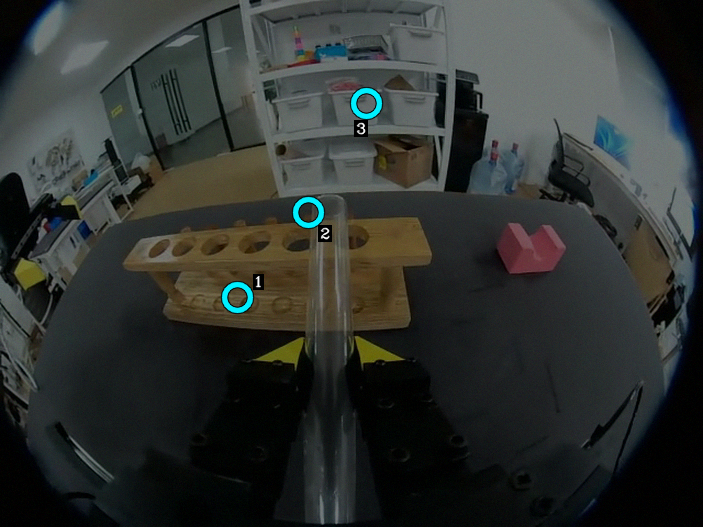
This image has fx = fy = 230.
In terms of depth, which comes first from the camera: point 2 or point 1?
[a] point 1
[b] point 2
a
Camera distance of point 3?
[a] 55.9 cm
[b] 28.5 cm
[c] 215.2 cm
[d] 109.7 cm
d
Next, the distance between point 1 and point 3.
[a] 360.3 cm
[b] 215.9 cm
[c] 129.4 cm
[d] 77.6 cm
c
